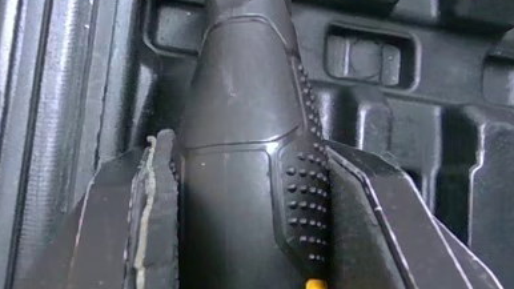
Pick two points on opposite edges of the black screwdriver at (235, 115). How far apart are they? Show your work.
Actual size ≈ 2.3 cm
Edge pixels: (182, 117), (316, 114)
Size in pixels = √((316 - 182)² + (117 - 114)²) = 134 px
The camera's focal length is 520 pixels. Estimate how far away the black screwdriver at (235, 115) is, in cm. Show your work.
Distance from the camera = focal length × actual size / size in pixels = 520 × 2.3 / 134 = 8.9 cm
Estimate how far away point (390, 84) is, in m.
0.14
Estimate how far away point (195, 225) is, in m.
0.08
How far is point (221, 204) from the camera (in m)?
0.08
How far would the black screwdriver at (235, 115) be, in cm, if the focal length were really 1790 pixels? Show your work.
Distance from the camera = focal length × actual size / size in pixels = 1790 × 2.3 / 134 = 30.7 cm
